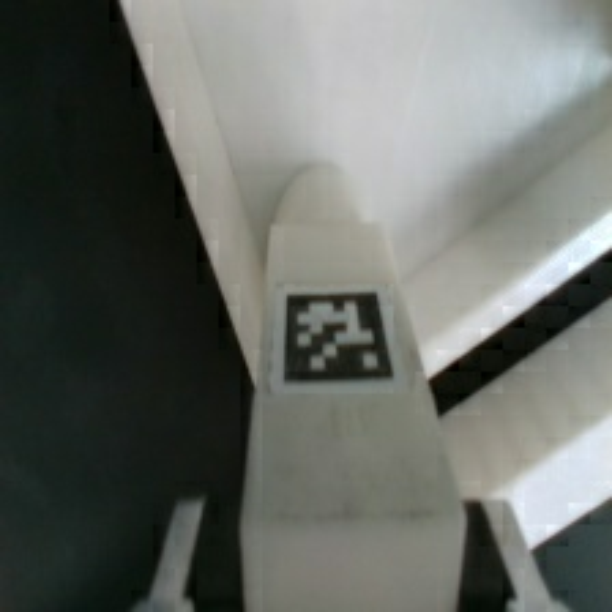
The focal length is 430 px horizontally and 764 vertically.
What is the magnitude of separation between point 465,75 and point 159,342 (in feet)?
0.37

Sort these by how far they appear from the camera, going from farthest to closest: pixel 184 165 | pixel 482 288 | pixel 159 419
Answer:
pixel 159 419 > pixel 482 288 > pixel 184 165

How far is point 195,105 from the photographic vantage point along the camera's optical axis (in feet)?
0.40

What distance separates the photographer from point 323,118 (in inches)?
5.29

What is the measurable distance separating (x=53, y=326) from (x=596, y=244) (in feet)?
0.57

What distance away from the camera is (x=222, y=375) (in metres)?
0.16

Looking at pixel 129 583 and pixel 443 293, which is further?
pixel 129 583

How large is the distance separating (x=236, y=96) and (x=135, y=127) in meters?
0.03

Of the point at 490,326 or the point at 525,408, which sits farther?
the point at 525,408

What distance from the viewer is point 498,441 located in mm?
151

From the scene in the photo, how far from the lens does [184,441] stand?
163 mm

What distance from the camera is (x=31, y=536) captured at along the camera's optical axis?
0.553 ft

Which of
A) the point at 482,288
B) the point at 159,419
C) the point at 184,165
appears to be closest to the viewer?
the point at 184,165

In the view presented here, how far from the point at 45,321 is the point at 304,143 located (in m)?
0.09

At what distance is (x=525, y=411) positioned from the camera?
0.15 meters

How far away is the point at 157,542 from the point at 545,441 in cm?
14.6

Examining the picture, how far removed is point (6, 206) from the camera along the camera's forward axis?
0.14 metres

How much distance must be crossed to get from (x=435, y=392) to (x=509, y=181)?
5.0 cm

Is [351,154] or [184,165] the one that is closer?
[184,165]

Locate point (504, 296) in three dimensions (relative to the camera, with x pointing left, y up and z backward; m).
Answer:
(-0.058, 0.001, -0.130)

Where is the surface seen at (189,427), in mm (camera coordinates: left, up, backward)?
(45, -27, -161)

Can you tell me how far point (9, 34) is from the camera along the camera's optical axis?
0.12m

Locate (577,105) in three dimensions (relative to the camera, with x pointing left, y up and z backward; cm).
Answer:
(-8.6, 3.5, -13.9)
